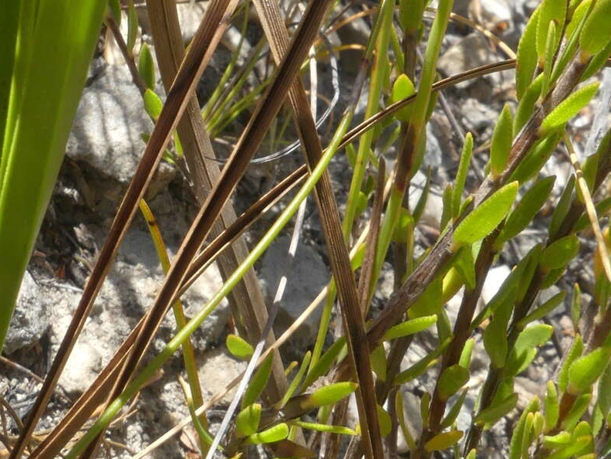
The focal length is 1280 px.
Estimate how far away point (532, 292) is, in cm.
28.2
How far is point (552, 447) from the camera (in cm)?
26.5
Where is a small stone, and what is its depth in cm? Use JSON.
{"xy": [110, 125], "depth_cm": 42.0}
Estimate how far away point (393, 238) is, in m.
0.292
